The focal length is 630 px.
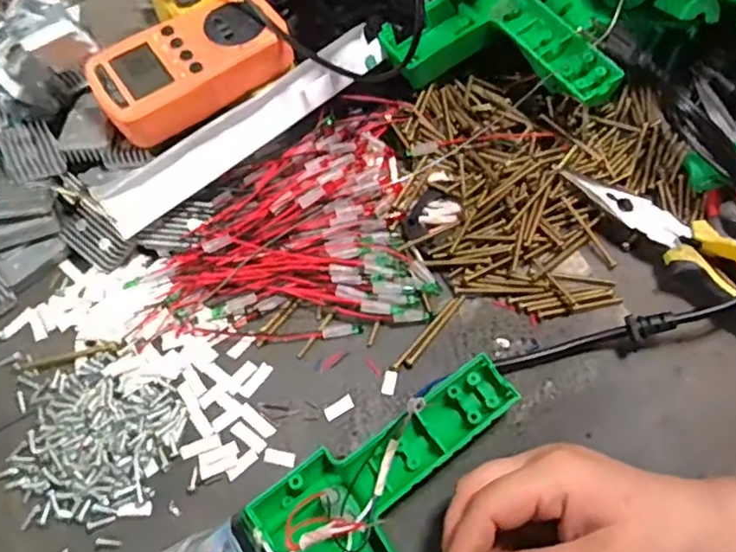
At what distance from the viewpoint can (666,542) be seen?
0.901 ft

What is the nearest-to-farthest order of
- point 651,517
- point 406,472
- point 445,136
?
point 651,517 → point 406,472 → point 445,136

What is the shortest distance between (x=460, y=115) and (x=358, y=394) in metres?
0.214

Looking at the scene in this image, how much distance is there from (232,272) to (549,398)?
0.688ft

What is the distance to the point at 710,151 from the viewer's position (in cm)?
39.0

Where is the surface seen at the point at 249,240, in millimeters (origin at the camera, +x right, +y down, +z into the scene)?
(-76, -23, 413)

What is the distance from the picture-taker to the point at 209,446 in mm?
372

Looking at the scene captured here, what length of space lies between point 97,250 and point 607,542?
343 mm

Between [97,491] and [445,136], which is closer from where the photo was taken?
[97,491]

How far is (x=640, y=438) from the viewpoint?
35.9 cm

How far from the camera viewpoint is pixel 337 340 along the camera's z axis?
0.396m

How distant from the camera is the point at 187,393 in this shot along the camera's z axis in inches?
15.22

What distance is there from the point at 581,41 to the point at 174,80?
0.888 ft

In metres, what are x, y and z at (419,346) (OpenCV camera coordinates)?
(0.032, 0.043, 0.387)

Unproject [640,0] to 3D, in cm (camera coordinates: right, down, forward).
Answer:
(19.3, -19.5, 42.3)

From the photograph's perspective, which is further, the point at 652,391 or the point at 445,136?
the point at 445,136

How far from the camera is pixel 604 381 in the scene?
370 millimetres

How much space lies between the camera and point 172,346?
0.401m

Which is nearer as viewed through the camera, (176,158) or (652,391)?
(652,391)

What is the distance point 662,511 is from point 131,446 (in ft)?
0.922

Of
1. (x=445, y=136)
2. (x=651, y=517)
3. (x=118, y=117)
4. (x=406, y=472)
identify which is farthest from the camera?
(x=445, y=136)

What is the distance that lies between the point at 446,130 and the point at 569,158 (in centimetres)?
9.0

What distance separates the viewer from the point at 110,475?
0.365m
